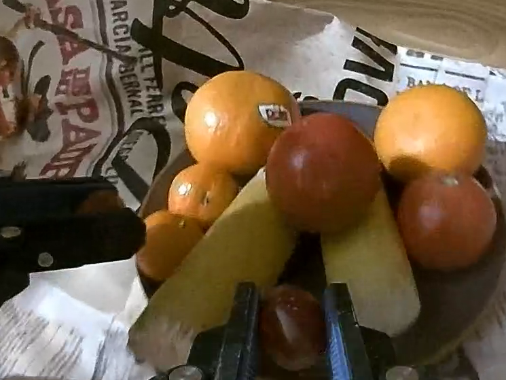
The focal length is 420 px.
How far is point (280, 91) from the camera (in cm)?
22.9
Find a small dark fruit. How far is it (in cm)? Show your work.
Position in the image: (291, 335)
Opposite edges: (292, 285), (292, 372)
Apparent size = 372 - 285 = 87 px
Physical size ≈ 2.5 cm
Distance = focal length * physical size / apparent size = 420 * 2.5 / 87 = 12.1 cm
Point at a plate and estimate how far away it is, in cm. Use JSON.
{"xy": [447, 296], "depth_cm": 17.6}
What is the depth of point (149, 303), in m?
0.14
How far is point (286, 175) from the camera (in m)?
0.16
